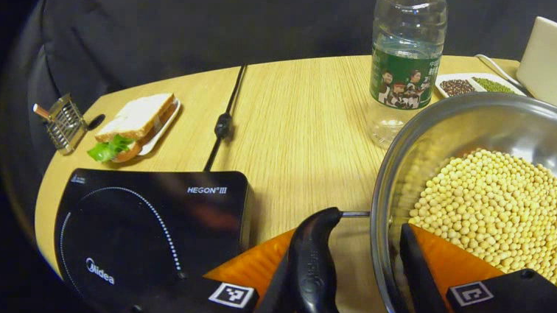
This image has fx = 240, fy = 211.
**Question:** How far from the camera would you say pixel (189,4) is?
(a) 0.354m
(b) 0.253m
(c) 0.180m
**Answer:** a

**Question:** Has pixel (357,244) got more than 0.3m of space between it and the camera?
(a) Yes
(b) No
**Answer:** b

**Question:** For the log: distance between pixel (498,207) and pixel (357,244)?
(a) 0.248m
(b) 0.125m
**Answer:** b

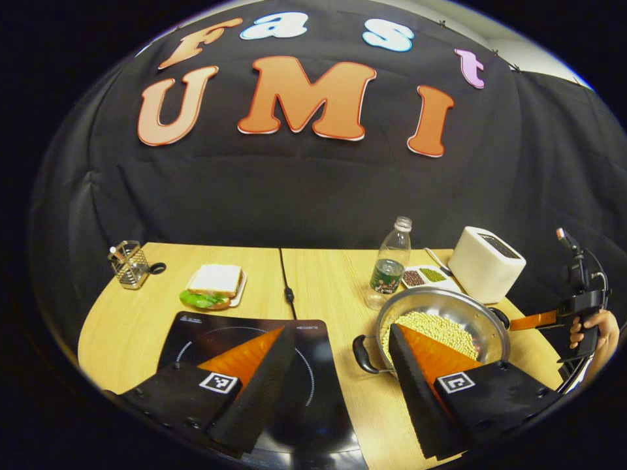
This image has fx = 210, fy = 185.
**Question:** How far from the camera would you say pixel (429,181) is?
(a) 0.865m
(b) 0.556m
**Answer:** b

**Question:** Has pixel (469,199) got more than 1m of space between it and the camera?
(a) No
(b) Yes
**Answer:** a

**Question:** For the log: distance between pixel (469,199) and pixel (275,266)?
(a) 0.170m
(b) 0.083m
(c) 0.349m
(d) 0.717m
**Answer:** d

